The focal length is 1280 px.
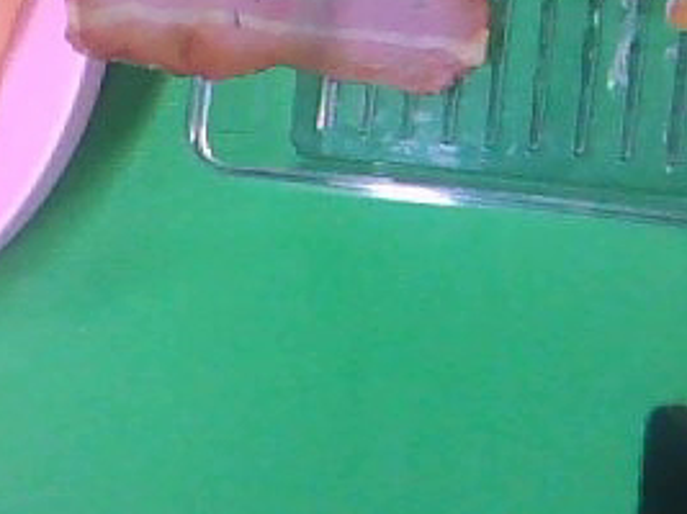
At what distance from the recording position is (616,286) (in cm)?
31.4

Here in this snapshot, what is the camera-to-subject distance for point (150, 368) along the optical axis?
1.164ft

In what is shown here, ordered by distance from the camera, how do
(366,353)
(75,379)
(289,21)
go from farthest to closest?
(75,379) > (366,353) > (289,21)

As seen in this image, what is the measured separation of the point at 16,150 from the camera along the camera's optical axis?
35.8cm

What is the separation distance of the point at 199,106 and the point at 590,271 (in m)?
0.113

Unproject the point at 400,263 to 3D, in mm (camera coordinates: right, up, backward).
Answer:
(14, -2, -331)

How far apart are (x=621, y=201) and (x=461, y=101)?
47mm

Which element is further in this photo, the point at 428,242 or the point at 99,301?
the point at 99,301

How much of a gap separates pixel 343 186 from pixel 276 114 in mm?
28

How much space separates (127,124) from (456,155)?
95 mm

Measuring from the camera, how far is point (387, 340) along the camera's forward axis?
0.333 metres

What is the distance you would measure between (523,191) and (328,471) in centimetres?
8.9

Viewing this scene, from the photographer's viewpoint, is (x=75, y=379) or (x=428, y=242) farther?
(x=75, y=379)

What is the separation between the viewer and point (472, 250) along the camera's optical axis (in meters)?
0.325

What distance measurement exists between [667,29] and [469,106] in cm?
5.1

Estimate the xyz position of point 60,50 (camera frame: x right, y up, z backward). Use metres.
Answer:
(-0.080, 0.058, -0.355)

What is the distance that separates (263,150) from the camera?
0.343 meters

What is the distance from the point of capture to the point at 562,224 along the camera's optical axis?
12.52 inches

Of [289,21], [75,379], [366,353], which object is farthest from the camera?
[75,379]

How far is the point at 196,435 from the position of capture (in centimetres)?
35.0

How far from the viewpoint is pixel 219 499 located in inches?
13.71

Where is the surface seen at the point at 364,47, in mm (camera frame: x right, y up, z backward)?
(5, 52, -319)

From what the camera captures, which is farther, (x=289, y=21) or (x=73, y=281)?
(x=73, y=281)
